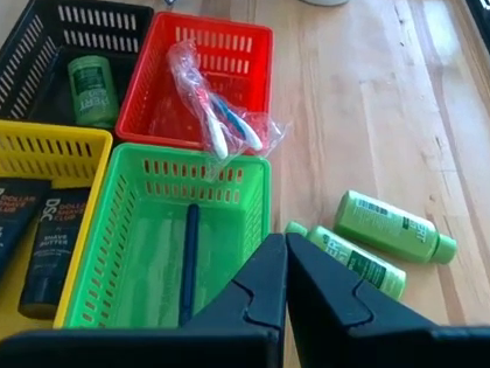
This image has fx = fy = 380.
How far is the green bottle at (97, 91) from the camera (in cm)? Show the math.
Actual size ~ 3.8 cm
Endpoints: (71, 96), (115, 89)
Size in pixels = sqrt((115 - 71)**2 + (96 - 89)**2) = 45 px
Depth = focal length * actual size / size in pixels = 380 * 3.8 / 45 = 32.1 cm
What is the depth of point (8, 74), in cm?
31.1
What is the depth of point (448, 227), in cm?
34.0
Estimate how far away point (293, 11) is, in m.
0.480
